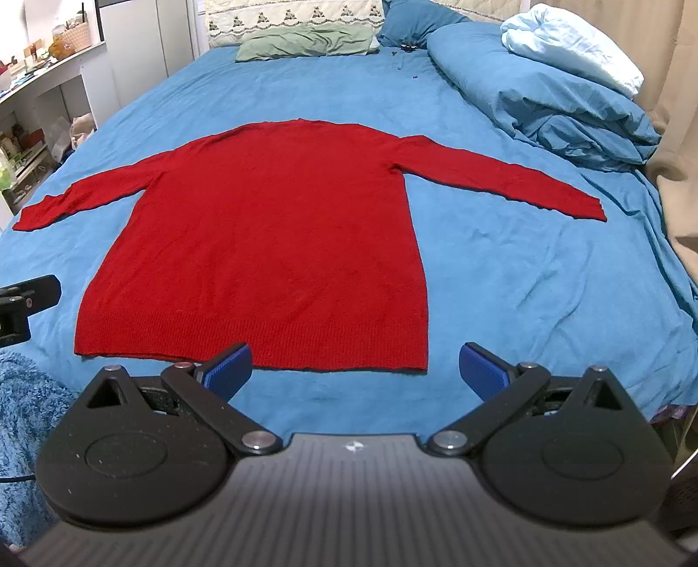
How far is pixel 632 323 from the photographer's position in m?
0.34

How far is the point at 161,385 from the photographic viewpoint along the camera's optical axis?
0.269 ft

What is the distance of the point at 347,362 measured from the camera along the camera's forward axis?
1.000 feet

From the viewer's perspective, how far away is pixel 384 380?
0.30 m

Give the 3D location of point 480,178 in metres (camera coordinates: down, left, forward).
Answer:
(-0.178, -0.226, 0.531)

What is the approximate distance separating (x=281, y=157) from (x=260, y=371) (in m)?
0.42

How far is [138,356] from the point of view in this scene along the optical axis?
0.29m

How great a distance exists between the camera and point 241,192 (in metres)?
0.48

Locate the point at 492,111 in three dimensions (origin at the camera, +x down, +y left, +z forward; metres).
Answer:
(-0.384, -0.318, 0.630)

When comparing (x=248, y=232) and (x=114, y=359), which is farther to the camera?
(x=248, y=232)

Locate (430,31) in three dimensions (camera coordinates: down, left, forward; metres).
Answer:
(-1.250, -0.387, 1.263)

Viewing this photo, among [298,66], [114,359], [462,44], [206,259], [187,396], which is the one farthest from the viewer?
[298,66]

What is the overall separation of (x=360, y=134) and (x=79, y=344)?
622mm

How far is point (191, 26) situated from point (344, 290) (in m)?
1.89

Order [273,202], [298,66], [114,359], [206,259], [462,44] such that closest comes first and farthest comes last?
1. [114,359]
2. [206,259]
3. [273,202]
4. [462,44]
5. [298,66]

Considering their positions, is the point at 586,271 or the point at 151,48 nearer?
the point at 586,271

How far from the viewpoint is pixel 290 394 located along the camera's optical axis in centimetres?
28.1

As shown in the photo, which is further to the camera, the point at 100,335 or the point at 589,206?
the point at 589,206

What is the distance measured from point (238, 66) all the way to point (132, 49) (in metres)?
0.63

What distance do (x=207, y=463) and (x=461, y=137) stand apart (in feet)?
2.49

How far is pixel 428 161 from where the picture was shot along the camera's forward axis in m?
0.57

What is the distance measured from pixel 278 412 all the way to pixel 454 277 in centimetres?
25.5

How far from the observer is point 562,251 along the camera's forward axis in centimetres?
42.5
